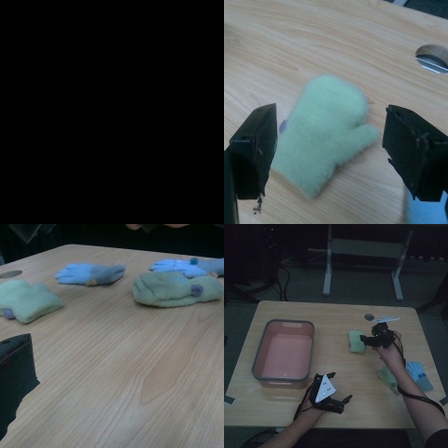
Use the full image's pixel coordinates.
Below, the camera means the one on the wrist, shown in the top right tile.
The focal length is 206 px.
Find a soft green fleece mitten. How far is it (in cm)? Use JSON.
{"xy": [325, 131], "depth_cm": 18.7}
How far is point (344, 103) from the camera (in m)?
0.195
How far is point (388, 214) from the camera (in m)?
0.167
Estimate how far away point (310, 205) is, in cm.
17.2
